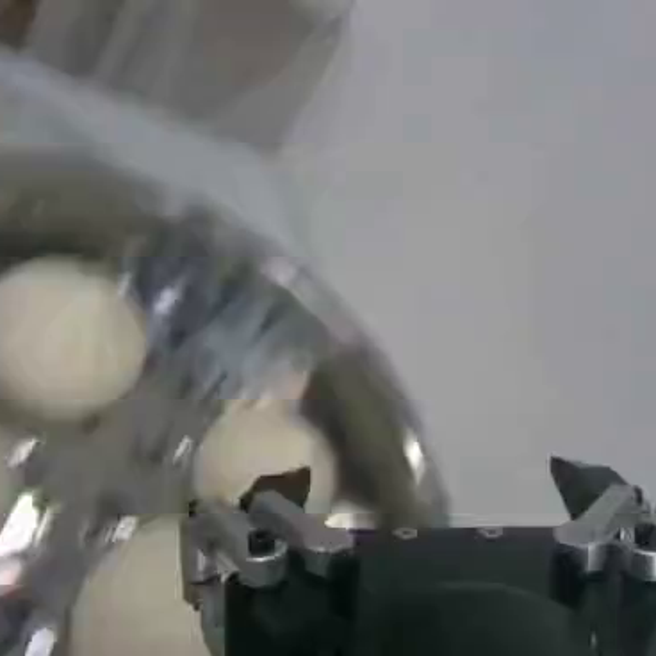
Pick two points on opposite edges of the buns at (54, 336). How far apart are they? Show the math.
Actual size ~ 7.5 cm
Edges: (7, 271), (104, 405)
Size in the image = sqrt((104 - 7)**2 + (405 - 271)**2) = 165 px
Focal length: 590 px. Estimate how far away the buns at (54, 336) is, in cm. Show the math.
Depth = focal length * actual size / size in the image = 590 * 7.5 / 165 = 26.8 cm
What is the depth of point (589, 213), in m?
0.47
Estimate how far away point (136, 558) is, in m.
0.24
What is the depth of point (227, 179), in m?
0.72
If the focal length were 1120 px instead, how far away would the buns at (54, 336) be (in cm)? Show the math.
Depth = focal length * actual size / size in the image = 1120 * 7.5 / 165 = 50.9 cm
